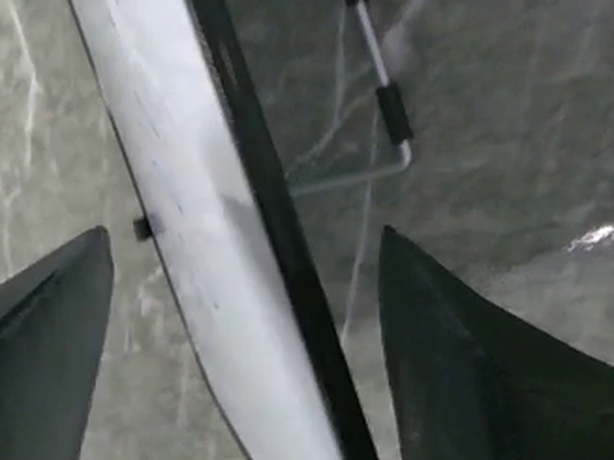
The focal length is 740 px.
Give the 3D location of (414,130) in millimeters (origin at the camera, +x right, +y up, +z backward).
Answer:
(48, 45, -331)

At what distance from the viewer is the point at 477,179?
12.69 inches

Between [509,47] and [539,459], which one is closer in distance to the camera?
[539,459]

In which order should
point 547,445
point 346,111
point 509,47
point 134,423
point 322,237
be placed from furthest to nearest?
1. point 134,423
2. point 322,237
3. point 346,111
4. point 509,47
5. point 547,445

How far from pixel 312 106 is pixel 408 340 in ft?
0.832

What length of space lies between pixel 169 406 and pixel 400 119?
281 mm

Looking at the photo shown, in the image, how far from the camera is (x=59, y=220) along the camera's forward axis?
50.9cm

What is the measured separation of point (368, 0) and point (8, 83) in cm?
28.7

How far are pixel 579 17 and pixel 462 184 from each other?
0.086 metres

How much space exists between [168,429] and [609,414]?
0.492 m

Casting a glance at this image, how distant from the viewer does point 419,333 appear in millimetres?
106

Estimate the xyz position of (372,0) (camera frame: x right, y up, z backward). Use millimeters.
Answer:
(29, 101, -317)

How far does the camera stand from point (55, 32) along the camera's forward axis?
44.1 cm

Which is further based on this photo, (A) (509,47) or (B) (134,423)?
(B) (134,423)

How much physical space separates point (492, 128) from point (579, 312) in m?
0.086

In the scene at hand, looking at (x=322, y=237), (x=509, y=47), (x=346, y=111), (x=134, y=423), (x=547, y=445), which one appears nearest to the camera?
(x=547, y=445)

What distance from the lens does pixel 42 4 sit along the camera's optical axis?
438 millimetres

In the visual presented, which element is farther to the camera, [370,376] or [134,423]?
[134,423]

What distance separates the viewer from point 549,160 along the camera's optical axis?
30.2cm

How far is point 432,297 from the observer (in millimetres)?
106

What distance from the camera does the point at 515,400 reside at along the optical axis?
0.070 m

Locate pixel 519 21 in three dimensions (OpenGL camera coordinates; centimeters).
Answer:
(8.3, 8.2, -28.7)

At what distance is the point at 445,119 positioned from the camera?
1.049ft
